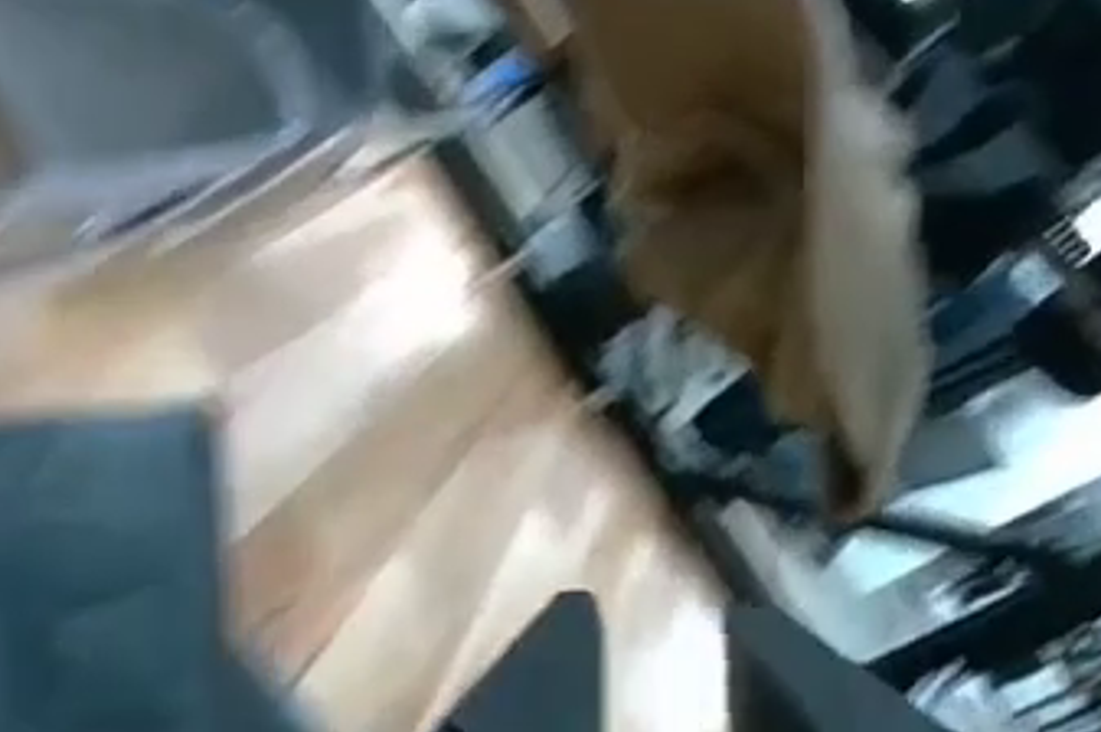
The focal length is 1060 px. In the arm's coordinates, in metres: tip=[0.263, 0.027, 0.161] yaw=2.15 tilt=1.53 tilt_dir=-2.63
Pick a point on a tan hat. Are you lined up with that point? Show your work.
Tan hat: pixel (759, 187)
Going straight down, the gripper lands: below the picture
Offset right in the picture ≈ 0.018 m
Offset up in the picture ≈ 0.250 m
Picture right, in the arm's axes = (cos(yaw), sin(yaw)) = (cos(2.15), sin(2.15)) = (-0.547, 0.837)
Picture up, in the arm's axes = (-sin(yaw), cos(yaw)) = (-0.837, -0.547)
Move = offset right × picture right + offset up × picture up = 0.018 × (-0.547, 0.837) + 0.250 × (-0.837, -0.547) = (-0.219, -0.122) m
Goal = tip + move = (0.263, 0.027) + (-0.219, -0.122) = (0.044, -0.095) m
Length of the move = √((-0.219)² + (-0.122)²) = 0.251 m
Lined up (within 0.02 m)? 0.251 ≥ 0.02, so no
